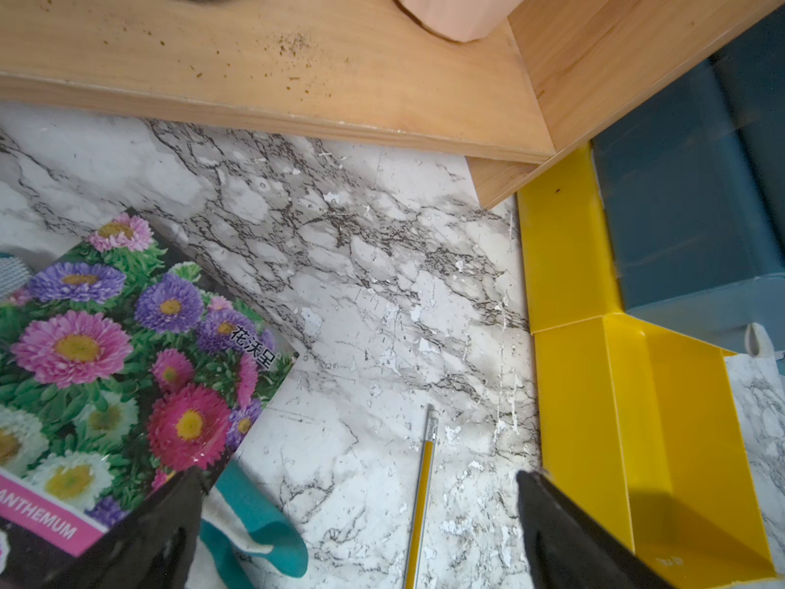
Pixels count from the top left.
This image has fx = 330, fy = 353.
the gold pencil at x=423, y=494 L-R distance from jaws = right 42 mm
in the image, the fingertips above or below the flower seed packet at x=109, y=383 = below
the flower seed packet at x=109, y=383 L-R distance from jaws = left 105 mm
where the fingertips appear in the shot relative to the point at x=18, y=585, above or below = above
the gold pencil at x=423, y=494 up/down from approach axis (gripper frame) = down 107 mm
